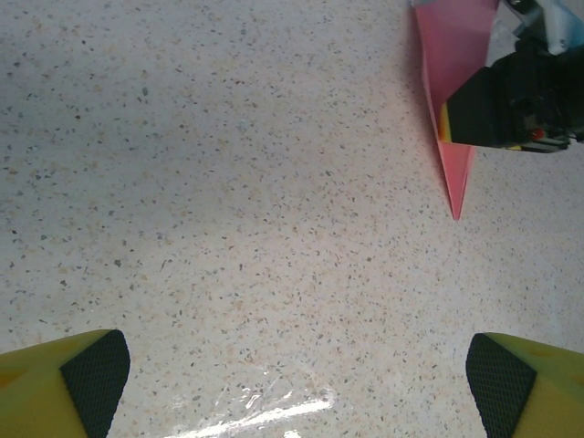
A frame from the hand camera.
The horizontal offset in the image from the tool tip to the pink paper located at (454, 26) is 14.2 centimetres to the right.
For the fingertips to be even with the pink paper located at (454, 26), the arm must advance 30.0 centimetres.
